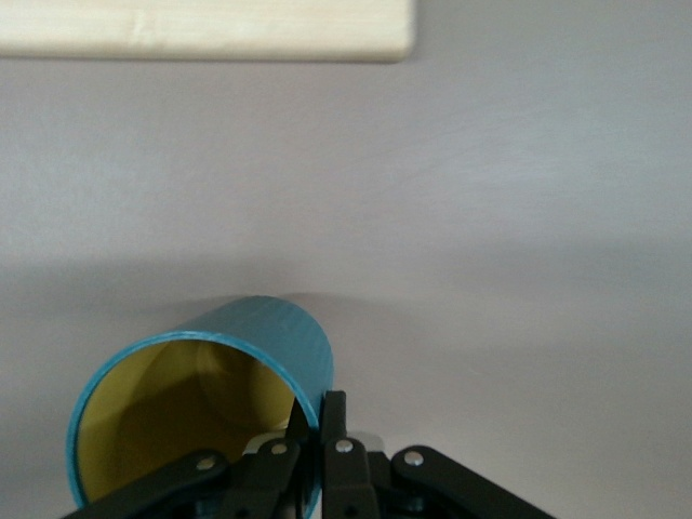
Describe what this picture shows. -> A black gripper holds the rim of a cylindrical cup, blue outside and yellow inside, over a plain grey surface with part of a pale wooden board at the top.
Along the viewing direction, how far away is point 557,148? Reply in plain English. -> Approximately 24.9 centimetres.
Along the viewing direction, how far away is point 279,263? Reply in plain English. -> Somewhere near 24.8 centimetres.
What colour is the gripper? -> The gripper is black.
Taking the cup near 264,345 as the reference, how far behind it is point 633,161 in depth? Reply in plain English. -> 11.6 centimetres, approximately.
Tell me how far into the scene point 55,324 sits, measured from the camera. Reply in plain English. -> I'd estimate 24.5 centimetres.
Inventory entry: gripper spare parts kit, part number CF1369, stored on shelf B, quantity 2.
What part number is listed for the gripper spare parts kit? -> Part number CF1369
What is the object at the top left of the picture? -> It is a flat, pale wooden board with a rounded corner, only partly in view.
